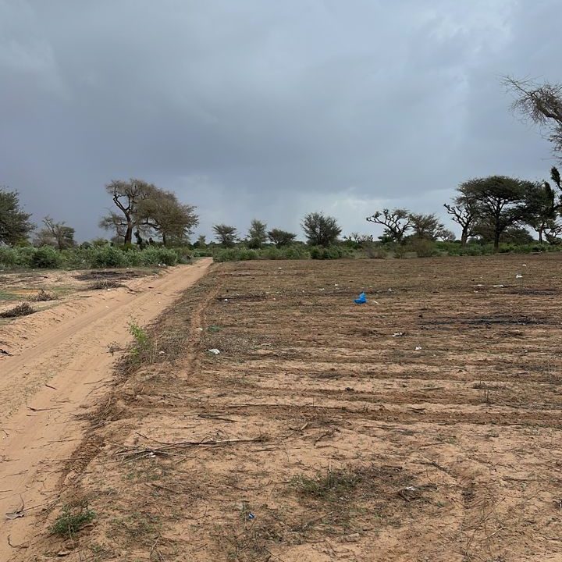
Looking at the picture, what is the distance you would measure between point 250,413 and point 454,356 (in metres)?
2.95

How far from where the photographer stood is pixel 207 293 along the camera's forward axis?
12.8 metres

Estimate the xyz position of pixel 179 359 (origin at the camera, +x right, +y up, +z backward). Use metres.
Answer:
(-1.32, -1.03, -5.59)

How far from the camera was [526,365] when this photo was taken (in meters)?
4.95

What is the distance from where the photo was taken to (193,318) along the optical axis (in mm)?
8711

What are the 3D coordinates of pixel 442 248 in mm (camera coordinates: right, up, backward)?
(14395, 2893, -38125)

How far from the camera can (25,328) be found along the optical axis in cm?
716

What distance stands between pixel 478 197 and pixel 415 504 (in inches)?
1525

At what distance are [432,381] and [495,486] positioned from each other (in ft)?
6.26

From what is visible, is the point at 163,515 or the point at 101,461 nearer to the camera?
the point at 163,515

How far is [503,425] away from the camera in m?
3.44

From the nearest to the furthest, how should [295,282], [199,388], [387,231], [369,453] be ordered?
1. [369,453]
2. [199,388]
3. [295,282]
4. [387,231]

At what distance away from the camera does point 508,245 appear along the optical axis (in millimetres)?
37969

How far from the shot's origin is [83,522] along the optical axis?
8.01 ft

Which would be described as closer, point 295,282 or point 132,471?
point 132,471

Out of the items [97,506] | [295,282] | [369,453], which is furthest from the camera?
[295,282]

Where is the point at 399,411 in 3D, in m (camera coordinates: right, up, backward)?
(1.06, -1.17, -3.81)

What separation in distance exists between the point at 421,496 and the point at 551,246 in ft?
134

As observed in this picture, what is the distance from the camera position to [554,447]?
309 centimetres

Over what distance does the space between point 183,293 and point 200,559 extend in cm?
1143

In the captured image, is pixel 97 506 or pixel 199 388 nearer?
pixel 97 506

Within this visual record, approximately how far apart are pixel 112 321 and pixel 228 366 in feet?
14.1

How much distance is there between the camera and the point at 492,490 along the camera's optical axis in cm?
261
